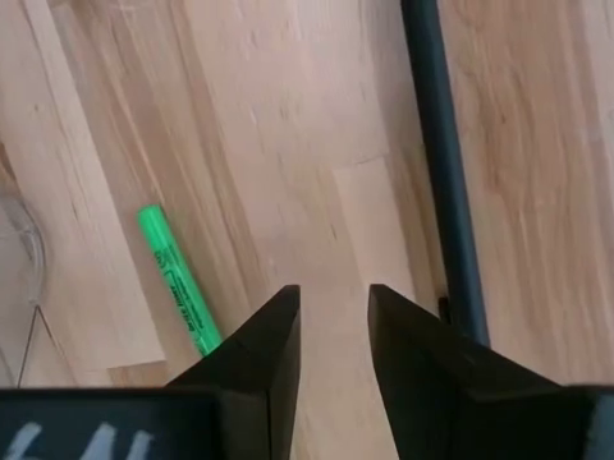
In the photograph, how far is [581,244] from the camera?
0.426 ft

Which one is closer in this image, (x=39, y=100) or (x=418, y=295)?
(x=418, y=295)

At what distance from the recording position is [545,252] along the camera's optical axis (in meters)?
0.133

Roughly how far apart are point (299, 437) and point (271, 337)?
0.115 metres

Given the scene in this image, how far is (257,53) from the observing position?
0.142 meters

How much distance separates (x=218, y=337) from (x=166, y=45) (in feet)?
0.364

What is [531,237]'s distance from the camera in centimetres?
13.3

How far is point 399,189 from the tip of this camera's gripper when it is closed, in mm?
49

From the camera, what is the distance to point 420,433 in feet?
0.238

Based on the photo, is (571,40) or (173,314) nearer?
(571,40)

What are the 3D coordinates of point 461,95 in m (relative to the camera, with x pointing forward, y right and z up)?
(0.129, 0.048, 0.042)

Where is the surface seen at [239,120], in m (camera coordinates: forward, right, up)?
(0.148, -0.024, 0.039)

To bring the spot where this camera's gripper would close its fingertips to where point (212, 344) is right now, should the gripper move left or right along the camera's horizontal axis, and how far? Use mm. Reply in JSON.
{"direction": "left", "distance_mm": 44}

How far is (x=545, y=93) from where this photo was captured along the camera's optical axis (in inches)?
4.88

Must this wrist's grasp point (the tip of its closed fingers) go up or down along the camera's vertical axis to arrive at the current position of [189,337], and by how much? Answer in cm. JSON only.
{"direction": "down", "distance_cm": 2.6}

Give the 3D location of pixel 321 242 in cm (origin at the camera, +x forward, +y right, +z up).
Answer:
(15.0, 0.5, -0.4)

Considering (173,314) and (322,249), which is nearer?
(322,249)

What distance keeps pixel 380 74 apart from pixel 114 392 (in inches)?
4.89

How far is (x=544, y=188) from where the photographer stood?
5.09 inches

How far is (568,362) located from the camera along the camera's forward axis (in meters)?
0.138

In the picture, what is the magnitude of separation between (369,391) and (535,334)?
61 mm

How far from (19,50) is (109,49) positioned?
0.043m

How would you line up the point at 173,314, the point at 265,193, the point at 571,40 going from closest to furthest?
the point at 571,40
the point at 265,193
the point at 173,314

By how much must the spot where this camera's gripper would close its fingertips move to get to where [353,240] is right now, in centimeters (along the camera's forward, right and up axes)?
(3.7, 0.8, 1.5)

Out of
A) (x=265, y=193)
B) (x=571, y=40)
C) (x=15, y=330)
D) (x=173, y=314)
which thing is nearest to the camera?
(x=571, y=40)

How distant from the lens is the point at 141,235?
0.549 ft

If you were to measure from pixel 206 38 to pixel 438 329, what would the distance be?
124 millimetres
